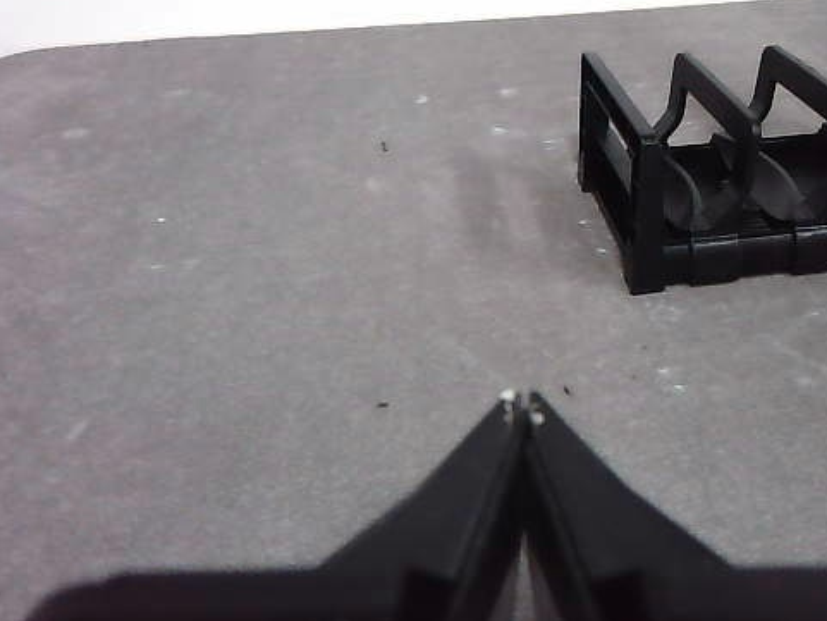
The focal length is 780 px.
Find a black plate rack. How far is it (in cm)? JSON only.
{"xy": [740, 203], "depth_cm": 36.5}
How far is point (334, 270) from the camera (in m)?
0.392
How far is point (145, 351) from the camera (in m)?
0.338
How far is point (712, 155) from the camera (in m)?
0.442
